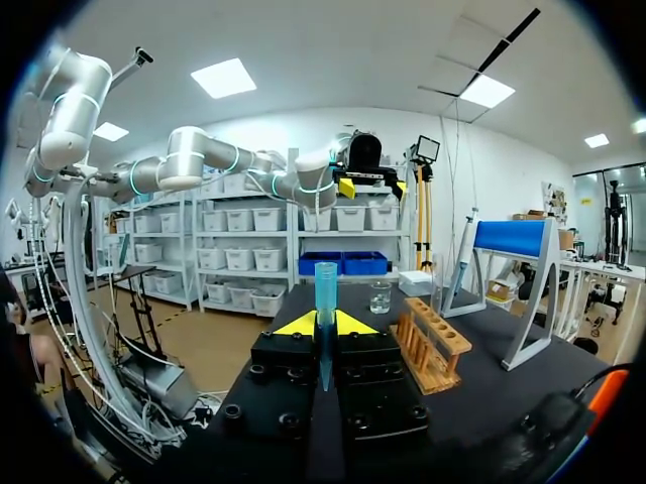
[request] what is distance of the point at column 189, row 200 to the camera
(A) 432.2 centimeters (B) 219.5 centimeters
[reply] B
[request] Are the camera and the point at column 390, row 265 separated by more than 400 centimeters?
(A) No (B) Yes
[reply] A
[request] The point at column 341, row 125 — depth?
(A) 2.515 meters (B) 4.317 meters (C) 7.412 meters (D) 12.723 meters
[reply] A
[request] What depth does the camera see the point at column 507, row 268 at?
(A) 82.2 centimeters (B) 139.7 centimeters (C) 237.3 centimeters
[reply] C
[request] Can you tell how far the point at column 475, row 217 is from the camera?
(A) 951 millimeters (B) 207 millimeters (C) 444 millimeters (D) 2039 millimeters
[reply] C
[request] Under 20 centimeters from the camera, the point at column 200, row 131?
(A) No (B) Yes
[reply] A
